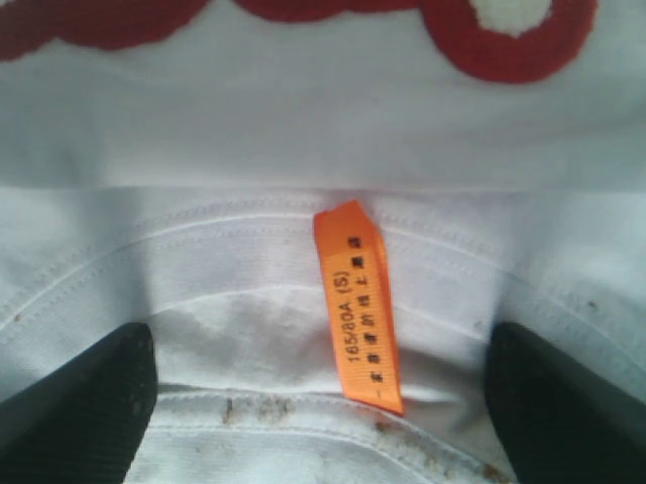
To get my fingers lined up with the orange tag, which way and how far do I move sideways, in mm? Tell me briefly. About 8 mm to the right.
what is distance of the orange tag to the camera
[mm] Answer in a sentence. That's 106 mm.
